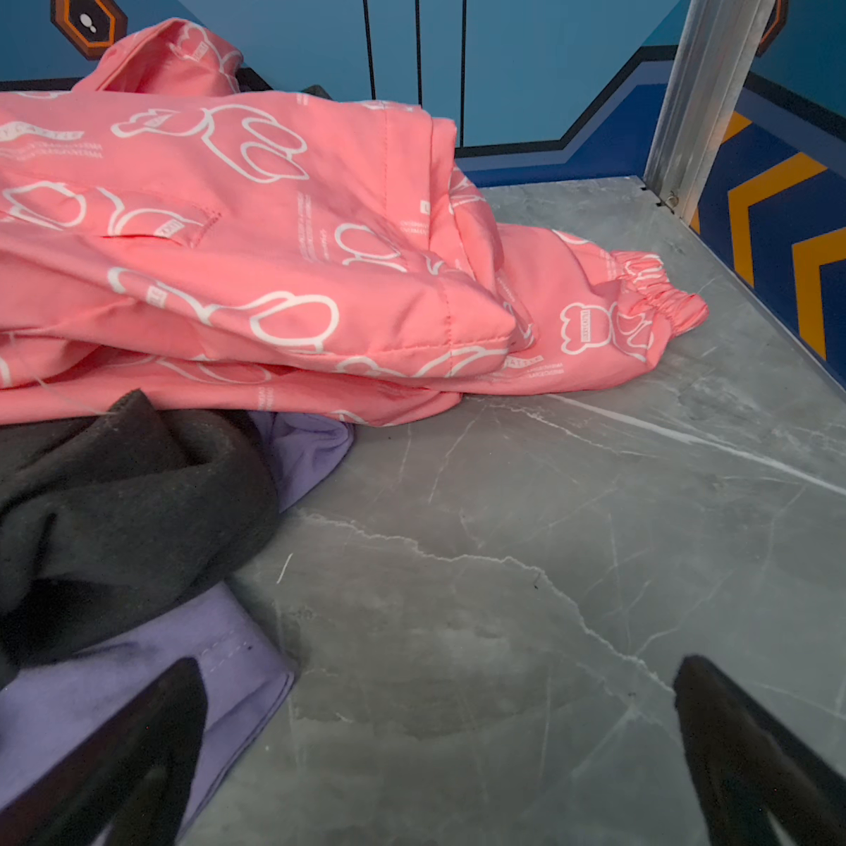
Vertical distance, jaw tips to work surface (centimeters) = 7.3
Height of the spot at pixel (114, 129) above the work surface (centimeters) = 11.4
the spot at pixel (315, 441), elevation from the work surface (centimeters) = 1.9
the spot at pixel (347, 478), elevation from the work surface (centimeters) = 0.0
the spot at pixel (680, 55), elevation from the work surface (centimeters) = 7.1
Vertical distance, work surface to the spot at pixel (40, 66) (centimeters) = 8.2
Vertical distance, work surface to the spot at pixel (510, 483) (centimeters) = 0.0
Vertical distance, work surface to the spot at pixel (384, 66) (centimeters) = 7.2
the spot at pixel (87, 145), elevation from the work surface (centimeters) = 11.3
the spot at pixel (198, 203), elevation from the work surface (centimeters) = 10.0
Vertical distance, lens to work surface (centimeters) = 17.7
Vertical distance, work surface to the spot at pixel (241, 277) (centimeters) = 9.7
